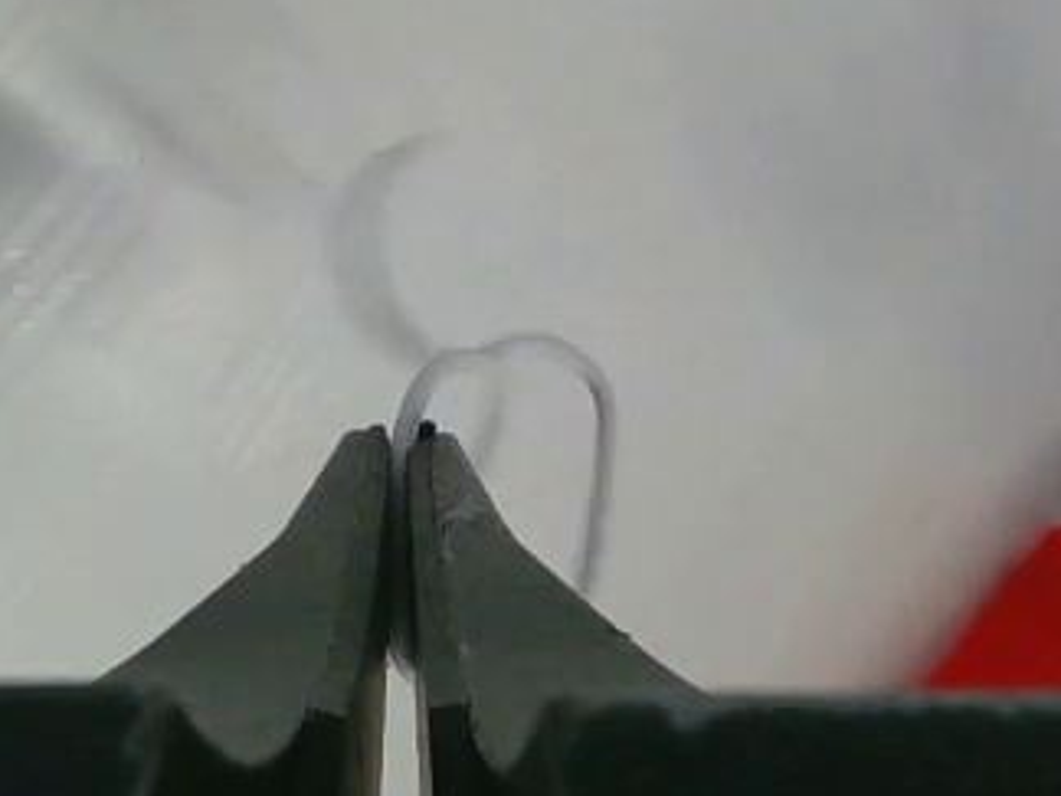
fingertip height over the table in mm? about 67 millimeters
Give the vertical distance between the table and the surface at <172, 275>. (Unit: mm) about 0 millimeters
